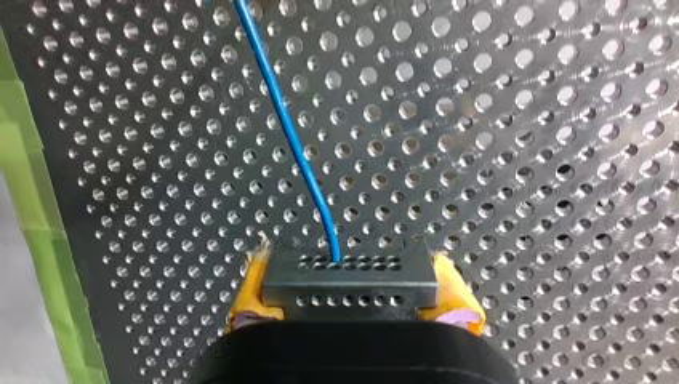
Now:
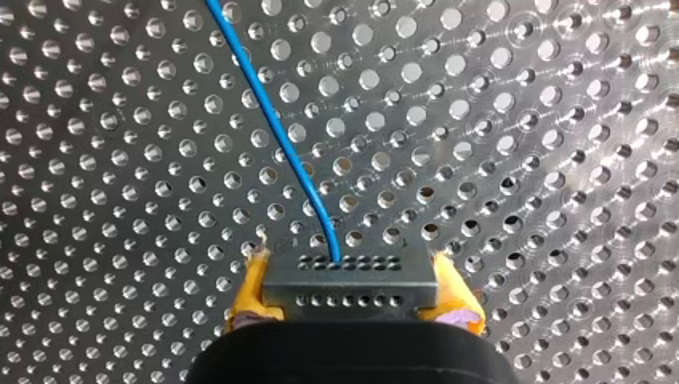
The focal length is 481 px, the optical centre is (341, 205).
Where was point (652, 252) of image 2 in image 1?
out of view
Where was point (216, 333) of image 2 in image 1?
hidden
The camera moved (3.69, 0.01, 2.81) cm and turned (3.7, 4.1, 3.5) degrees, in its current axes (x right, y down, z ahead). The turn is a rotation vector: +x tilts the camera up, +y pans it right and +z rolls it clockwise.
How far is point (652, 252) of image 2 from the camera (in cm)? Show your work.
Match in image 1: out of view, so can't triangulate
Estimated depth: about 23.6 cm
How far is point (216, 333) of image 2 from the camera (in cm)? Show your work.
Match in image 1: hidden, so can't triangulate
Estimated depth: about 29.0 cm
